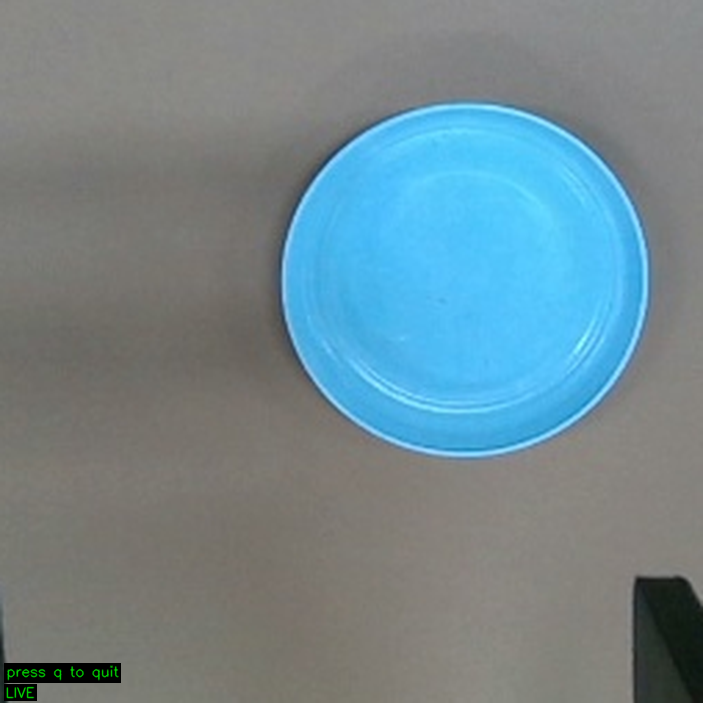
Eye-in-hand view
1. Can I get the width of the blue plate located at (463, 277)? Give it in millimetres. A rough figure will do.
198 mm
